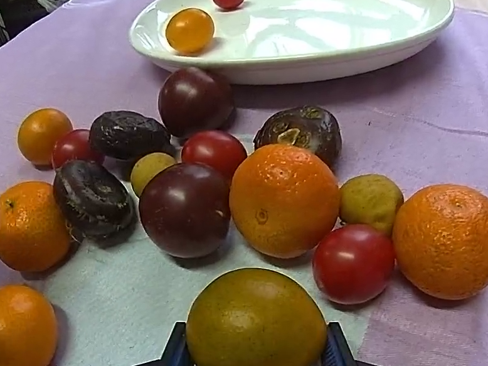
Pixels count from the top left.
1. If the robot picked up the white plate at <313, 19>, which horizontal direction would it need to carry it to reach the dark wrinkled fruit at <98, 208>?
Left.
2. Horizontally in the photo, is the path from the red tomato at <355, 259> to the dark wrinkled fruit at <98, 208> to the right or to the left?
Left.
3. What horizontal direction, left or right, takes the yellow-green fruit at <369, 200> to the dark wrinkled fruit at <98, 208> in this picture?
Left.
